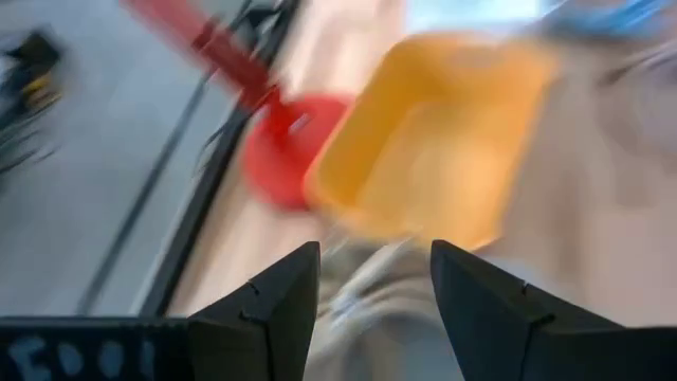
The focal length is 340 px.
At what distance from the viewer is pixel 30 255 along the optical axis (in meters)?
1.598

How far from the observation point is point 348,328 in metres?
0.214

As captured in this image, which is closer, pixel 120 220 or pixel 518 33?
pixel 518 33

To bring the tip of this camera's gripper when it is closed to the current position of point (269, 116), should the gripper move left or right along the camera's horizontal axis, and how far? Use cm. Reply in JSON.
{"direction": "left", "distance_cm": 7.9}

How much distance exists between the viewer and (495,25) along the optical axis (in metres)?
0.352

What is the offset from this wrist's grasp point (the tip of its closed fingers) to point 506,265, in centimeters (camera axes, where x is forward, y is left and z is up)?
(16.9, -12.4, -3.9)

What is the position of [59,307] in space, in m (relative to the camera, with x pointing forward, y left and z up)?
(1.423, 1.184, -0.479)

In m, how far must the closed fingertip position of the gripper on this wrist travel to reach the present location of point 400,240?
0.118

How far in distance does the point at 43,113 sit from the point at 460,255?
9.476 feet

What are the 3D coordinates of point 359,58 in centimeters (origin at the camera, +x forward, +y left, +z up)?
(44.9, -2.3, 17.7)

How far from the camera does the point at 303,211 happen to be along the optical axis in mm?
351

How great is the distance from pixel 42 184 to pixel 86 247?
23.79 inches

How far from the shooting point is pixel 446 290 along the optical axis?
92mm

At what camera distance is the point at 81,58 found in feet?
7.878

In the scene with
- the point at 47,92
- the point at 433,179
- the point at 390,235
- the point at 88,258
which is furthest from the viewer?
the point at 47,92

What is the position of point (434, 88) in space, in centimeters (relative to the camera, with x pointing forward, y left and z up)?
(36.5, -9.9, 11.2)

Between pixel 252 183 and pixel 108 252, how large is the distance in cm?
151.0

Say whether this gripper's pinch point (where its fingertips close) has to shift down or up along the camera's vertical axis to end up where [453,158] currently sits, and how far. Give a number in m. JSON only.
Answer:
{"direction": "up", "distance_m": 0.054}

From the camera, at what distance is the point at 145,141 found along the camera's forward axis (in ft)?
5.941

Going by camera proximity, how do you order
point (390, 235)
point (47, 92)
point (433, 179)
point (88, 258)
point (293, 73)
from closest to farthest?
1. point (390, 235)
2. point (433, 179)
3. point (293, 73)
4. point (88, 258)
5. point (47, 92)

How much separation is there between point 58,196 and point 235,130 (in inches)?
74.81

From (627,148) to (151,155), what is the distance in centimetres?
190.6

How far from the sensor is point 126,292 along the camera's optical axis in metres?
1.381

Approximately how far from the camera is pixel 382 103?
1.114 feet

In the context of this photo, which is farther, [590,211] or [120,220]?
[120,220]

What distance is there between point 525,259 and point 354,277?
149 mm

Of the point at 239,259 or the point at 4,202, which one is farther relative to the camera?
the point at 4,202
